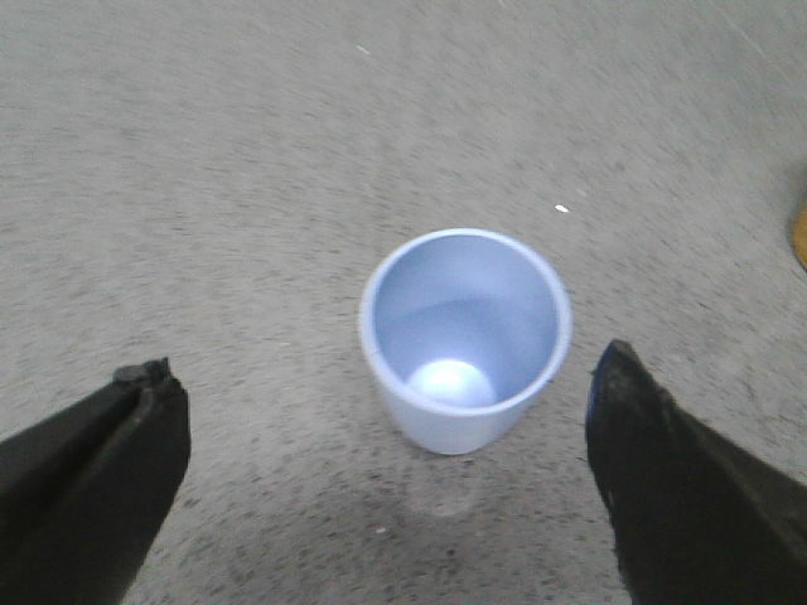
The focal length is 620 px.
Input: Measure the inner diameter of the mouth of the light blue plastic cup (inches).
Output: 3 in
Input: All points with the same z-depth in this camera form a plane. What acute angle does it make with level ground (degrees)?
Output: 28 deg
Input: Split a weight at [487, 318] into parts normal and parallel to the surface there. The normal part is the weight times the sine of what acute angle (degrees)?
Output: 7 deg
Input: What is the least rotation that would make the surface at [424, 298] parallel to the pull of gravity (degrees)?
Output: 7 deg
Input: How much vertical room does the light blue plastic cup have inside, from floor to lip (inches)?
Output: 4 in
